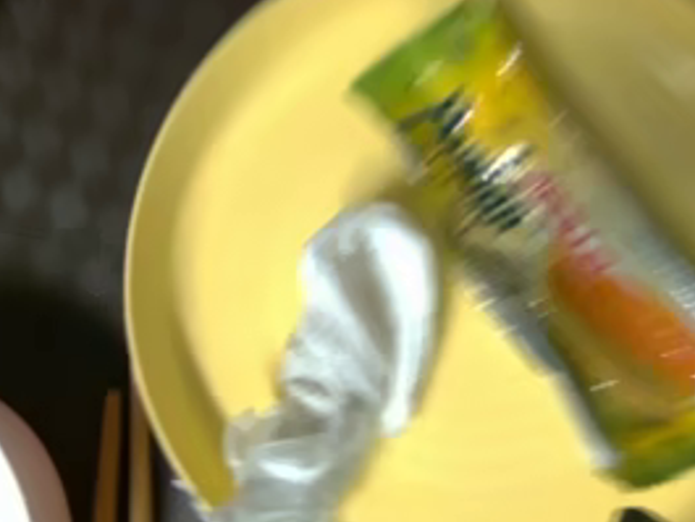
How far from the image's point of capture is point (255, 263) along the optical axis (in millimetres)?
245

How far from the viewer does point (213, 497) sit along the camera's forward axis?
8.88 inches

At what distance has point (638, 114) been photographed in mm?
234

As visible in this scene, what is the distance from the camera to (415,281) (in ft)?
0.717

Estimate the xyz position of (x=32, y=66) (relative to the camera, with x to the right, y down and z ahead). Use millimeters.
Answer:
(-100, -62, 265)

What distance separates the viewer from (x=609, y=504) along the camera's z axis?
8.99 inches

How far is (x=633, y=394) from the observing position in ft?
0.732

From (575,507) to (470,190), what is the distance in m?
0.090

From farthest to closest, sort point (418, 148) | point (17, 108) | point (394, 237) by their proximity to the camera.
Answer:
point (17, 108), point (418, 148), point (394, 237)

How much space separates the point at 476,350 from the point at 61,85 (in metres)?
0.151

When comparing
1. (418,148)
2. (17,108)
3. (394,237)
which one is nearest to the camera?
(394,237)

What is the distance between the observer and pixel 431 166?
0.240 m

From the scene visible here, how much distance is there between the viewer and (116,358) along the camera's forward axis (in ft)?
0.828

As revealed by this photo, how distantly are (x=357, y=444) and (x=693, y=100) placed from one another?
0.125 meters

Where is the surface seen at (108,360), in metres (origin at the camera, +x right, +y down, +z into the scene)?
(-0.073, 0.030, 0.253)

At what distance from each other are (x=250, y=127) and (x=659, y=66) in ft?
0.363

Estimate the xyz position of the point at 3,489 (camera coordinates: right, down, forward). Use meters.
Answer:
(-0.090, 0.060, 0.215)

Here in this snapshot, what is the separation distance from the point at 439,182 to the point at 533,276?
0.120ft

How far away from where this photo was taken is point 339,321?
0.217m

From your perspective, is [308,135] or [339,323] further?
[308,135]

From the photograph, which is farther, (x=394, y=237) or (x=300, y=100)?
(x=300, y=100)

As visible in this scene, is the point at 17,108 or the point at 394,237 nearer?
the point at 394,237

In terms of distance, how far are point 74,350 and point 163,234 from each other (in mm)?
48
